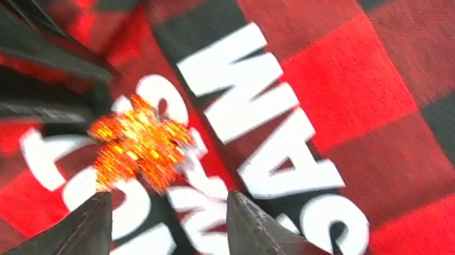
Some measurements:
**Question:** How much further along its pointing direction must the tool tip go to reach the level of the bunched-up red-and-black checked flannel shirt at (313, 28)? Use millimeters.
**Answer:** 57 millimeters forward.

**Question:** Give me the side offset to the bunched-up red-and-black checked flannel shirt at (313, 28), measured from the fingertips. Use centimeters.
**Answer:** Around 5.6 centimeters to the right.

